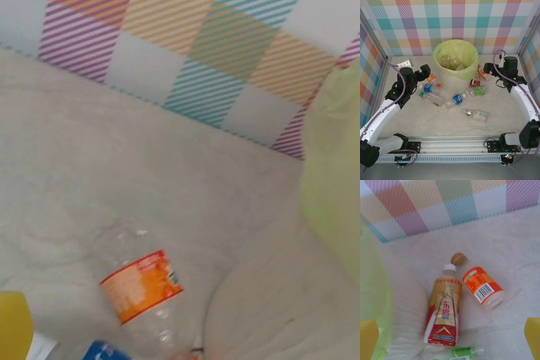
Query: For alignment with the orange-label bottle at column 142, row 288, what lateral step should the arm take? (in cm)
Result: Left: 7.6 cm
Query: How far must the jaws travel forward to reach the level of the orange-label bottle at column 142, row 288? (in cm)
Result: 19.3 cm
